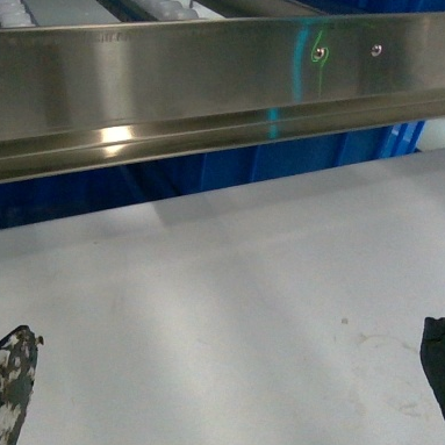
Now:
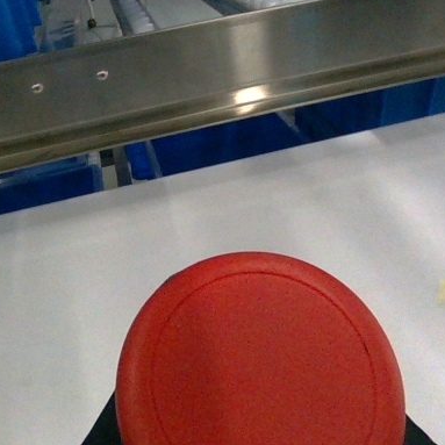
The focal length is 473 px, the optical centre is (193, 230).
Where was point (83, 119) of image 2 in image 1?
out of view
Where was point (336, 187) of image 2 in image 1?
[83, 291]
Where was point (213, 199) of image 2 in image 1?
out of view
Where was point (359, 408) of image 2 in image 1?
on the gripper
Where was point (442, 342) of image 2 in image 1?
out of view
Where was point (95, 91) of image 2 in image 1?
out of view
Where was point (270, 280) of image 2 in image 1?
moved
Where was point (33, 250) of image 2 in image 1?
out of view
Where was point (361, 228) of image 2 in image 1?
[100, 364]
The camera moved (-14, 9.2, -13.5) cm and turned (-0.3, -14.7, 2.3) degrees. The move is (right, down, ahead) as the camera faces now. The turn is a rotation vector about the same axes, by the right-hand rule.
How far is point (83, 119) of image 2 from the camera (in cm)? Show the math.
Same point in image 1: out of view, so can't triangulate
Depth by eye: about 42.6 cm
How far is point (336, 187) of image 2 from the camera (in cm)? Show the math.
Same point in image 1: (83, 291)
Lens distortion: small
Without the rotation = (83, 291) rotated by (0.3, 14.7, -2.3) degrees = (209, 289)
Shift in x = 209 - 336 = -127 px
Pixels from centre = 209 - 193 = 16 px
Depth = (focal length * move right - pixels from centre * move ahead) / shift = (473 * (-14) - 16 * (-13.5)) / (-127) = (-6622 - (-216)) / (-127) = -6406 / (-127) = 50.4 cm
